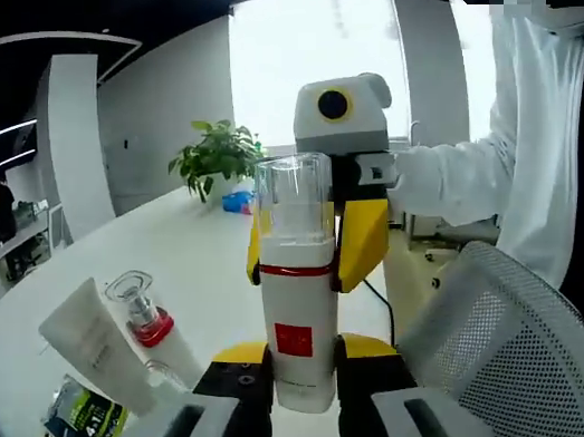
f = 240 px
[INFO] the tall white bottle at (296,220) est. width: 3 centimeters
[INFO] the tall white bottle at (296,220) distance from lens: 8 centimeters
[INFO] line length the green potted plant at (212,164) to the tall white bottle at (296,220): 84 centimeters
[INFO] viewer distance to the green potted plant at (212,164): 82 centimeters
